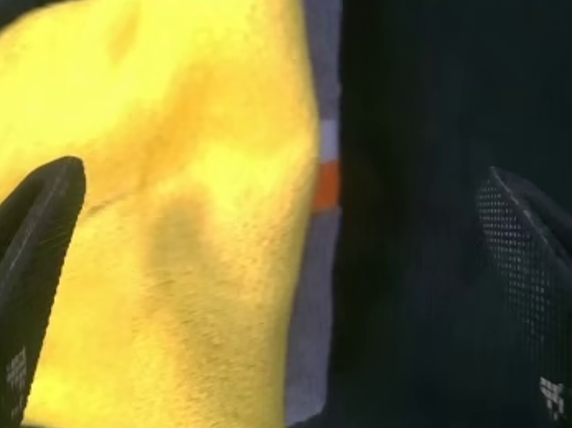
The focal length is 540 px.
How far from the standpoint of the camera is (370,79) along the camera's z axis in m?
0.214

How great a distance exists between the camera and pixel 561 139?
0.210 m

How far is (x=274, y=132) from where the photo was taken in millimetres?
150

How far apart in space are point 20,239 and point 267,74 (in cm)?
8.2

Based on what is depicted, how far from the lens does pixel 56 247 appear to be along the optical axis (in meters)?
0.102

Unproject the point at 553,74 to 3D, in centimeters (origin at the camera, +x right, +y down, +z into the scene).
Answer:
(9.9, -5.2, 20.8)

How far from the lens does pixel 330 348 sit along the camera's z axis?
0.223m

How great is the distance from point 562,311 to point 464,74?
13.8cm

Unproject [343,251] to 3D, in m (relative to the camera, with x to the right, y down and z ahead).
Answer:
(0.023, 0.015, 0.221)

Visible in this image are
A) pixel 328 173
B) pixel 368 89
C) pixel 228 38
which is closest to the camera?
pixel 228 38

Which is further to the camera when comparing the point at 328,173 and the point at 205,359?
the point at 328,173

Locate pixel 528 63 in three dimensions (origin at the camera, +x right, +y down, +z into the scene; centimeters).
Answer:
(9.0, -5.7, 20.9)

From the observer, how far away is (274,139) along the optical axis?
0.150m

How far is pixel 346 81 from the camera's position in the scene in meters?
0.215

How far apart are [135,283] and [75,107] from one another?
0.054 m

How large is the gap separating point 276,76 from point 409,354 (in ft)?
0.432

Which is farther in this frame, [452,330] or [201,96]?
[452,330]

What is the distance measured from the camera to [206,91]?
0.147 metres

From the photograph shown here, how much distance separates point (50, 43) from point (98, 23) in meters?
0.016

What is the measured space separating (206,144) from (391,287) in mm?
107

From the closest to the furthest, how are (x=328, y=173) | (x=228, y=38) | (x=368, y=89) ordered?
(x=228, y=38)
(x=328, y=173)
(x=368, y=89)

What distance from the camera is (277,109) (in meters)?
0.149

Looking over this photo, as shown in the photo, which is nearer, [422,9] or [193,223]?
[193,223]
